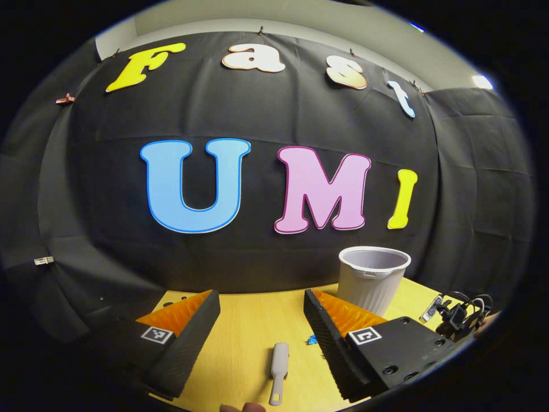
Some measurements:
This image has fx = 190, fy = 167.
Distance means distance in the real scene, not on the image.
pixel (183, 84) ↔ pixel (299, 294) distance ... 99.4 cm.
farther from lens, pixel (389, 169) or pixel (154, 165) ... Pixel (389, 169).
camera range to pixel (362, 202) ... 64.9 cm.
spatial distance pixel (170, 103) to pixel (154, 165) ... 24.5 cm.
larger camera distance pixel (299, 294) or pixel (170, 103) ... Pixel (299, 294).
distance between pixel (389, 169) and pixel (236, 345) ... 91.2 cm.
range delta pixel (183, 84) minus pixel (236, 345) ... 7.5 cm.
